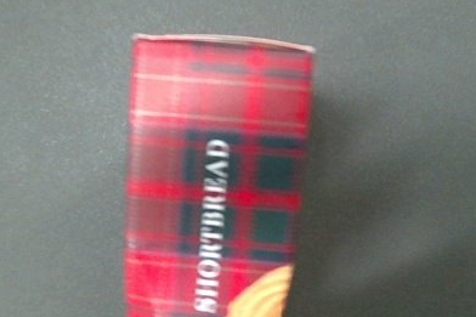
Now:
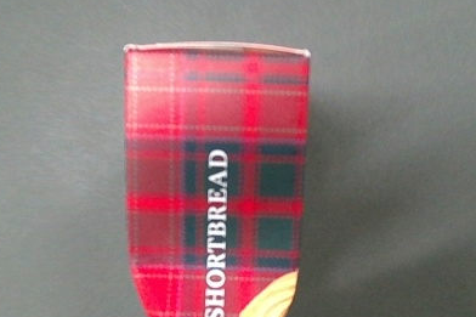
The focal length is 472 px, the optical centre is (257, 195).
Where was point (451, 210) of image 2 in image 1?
[453, 204]
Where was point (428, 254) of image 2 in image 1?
[428, 252]
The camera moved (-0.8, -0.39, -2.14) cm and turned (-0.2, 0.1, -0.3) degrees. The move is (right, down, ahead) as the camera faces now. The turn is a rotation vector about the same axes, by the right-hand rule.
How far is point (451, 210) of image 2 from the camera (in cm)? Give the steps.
Match in image 1: (453, 204)
Lens distortion: small
With the camera's turn undone = (453, 204) rotated by (0.2, -0.1, 0.3) degrees = (452, 203)
Parallax in y = 203 - 210 = -7 px, too small to triangulate
Depth by eye ~ 23.7 cm
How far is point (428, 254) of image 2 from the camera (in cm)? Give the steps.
Match in image 1: (428, 252)
Lens distortion: small
With the camera's turn undone = (428, 252) rotated by (0.2, -0.1, 0.3) degrees = (427, 251)
Parallax in y = 251 - 254 = -3 px, too small to triangulate
Depth by eye ~ 24.0 cm
